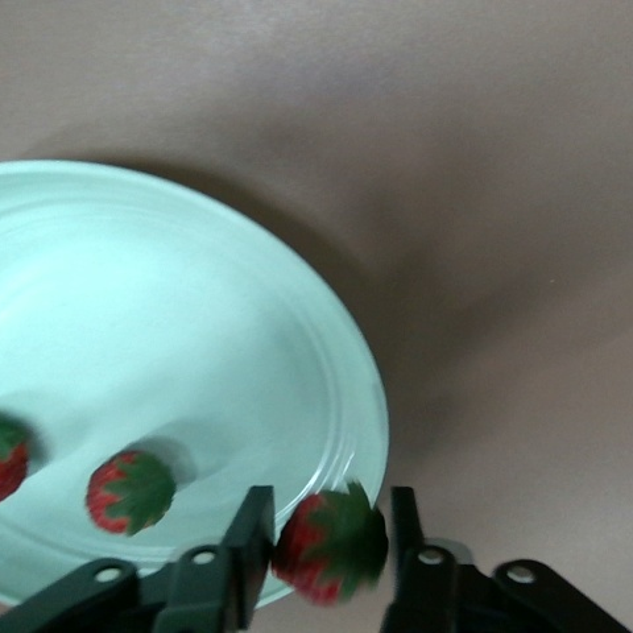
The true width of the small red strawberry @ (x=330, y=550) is 0.03 m.
